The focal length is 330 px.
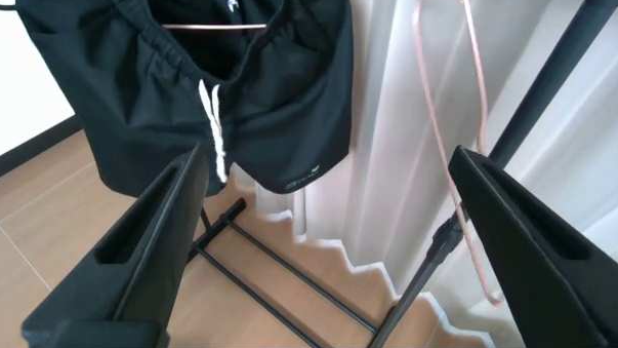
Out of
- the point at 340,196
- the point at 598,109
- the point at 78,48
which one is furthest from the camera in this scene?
the point at 340,196

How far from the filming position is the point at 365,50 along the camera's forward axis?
686mm

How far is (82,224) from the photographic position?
1406 millimetres

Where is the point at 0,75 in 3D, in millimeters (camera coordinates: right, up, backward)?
(-1297, 414, -1349)

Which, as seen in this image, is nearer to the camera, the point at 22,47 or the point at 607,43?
the point at 607,43

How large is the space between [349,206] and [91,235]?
109.9 centimetres

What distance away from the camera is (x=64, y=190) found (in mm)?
1511

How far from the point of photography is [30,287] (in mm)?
1202

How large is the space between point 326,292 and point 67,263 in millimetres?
1032

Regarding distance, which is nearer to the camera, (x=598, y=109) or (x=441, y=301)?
(x=598, y=109)

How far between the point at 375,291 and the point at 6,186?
1721mm

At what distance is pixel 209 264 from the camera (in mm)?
1310

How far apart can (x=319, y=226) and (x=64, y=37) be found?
1024 millimetres

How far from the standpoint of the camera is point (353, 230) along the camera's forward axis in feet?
3.778

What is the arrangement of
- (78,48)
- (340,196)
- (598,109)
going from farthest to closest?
(340,196) → (598,109) → (78,48)

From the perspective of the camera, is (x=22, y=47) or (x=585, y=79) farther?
(x=22, y=47)

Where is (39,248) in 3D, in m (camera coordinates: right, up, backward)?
(-1.097, -0.305, -1.307)

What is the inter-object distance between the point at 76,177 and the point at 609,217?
193.5cm

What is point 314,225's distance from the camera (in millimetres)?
1278

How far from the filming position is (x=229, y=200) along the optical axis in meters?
1.514

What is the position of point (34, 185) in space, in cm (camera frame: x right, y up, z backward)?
(-129.6, -5.3, -151.6)

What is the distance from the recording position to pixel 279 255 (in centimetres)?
134.3

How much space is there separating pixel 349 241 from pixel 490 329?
52.7 cm
